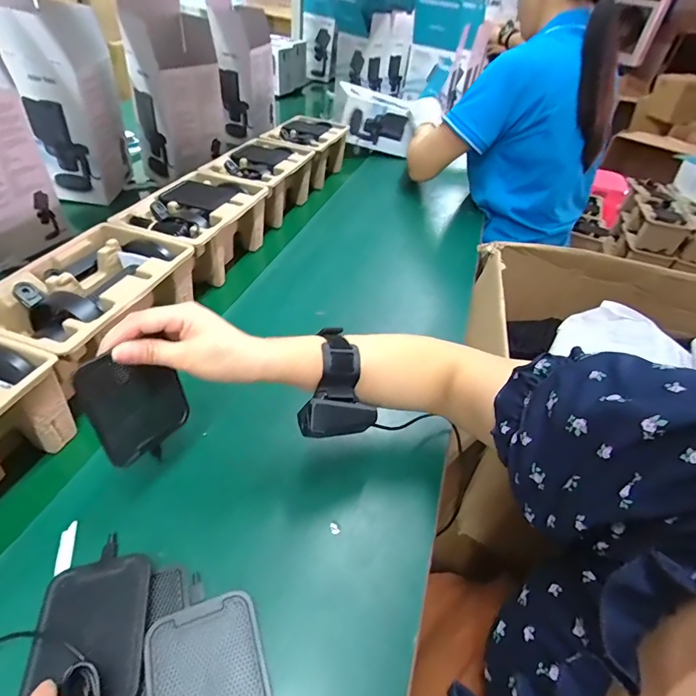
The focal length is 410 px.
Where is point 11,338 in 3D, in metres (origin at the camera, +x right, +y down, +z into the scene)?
(-0.318, -0.009, 0.390)

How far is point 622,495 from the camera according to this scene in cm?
21.5

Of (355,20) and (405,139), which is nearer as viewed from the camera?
(405,139)

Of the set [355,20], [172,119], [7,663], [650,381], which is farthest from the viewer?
[355,20]

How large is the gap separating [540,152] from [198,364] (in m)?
0.836

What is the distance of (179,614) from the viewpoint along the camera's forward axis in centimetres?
32.1

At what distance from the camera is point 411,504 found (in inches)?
17.14

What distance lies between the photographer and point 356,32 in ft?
4.866

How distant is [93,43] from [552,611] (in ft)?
3.550

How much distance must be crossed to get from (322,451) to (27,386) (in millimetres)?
282

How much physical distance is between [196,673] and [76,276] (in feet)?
1.496

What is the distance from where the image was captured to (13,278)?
0.458 meters

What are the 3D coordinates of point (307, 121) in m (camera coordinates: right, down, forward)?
(-0.102, -0.573, 1.047)

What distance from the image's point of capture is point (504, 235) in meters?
0.941

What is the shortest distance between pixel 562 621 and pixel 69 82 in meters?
0.957

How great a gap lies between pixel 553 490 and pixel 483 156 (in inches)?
32.52

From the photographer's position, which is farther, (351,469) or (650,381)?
(351,469)

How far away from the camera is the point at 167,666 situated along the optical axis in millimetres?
296

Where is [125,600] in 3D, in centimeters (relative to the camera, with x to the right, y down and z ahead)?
(-17.7, 20.0, 32.8)

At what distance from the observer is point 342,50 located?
4.915 feet

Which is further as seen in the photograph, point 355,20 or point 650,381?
point 355,20

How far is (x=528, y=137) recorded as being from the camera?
2.746 ft

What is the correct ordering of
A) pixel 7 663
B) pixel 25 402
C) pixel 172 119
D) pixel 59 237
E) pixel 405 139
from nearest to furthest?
pixel 7 663, pixel 25 402, pixel 59 237, pixel 172 119, pixel 405 139
